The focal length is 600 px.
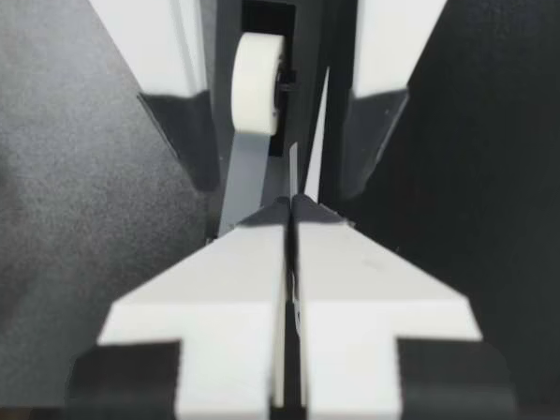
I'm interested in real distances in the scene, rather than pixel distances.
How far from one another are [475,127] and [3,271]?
31.6 centimetres

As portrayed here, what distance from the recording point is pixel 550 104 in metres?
0.329

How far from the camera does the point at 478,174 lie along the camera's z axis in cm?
34.2

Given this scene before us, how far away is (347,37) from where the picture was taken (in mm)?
333

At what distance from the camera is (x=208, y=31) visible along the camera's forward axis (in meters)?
0.342

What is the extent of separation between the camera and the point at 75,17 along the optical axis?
14.36 inches

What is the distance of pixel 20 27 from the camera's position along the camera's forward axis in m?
0.371

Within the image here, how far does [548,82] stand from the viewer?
1.075ft

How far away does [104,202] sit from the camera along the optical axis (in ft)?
1.255

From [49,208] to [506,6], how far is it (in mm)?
302

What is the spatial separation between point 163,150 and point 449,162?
0.566ft

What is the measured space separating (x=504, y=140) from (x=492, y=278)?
8.1 cm

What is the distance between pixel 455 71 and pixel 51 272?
11.15 inches

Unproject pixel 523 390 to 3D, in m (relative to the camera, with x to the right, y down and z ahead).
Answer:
(0.147, 0.109, 0.359)

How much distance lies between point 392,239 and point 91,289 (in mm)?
199

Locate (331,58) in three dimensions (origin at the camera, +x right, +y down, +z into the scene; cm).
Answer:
(2.9, -8.5, 33.5)

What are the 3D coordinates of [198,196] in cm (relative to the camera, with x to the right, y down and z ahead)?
(-5.0, -0.8, 37.1)

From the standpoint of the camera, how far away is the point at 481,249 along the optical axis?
1.144 ft
